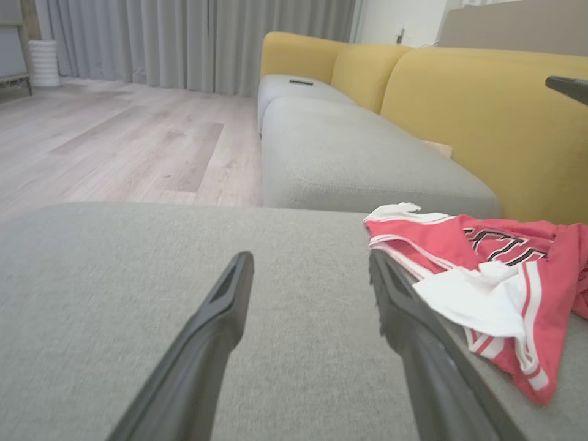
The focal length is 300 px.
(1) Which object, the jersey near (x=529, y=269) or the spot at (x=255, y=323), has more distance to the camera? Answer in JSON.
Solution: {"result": "jersey near (x=529, y=269)"}
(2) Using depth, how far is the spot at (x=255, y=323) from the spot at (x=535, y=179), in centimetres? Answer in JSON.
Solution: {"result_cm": 77.4}
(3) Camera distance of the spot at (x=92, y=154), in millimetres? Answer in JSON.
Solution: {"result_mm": 1481}
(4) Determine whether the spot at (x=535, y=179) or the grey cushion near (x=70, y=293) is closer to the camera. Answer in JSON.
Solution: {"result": "grey cushion near (x=70, y=293)"}
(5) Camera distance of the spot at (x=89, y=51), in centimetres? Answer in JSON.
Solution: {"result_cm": 316.7}
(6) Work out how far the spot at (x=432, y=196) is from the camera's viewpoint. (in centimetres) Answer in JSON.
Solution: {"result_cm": 67.0}
